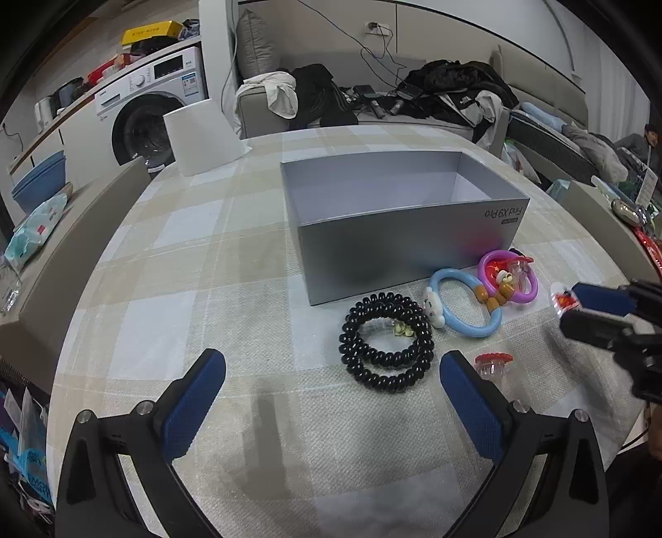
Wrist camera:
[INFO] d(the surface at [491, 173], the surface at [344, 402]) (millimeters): 220
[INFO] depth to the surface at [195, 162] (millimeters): 339
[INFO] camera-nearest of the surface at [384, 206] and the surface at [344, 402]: surface at [344, 402]
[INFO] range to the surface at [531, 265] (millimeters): 187
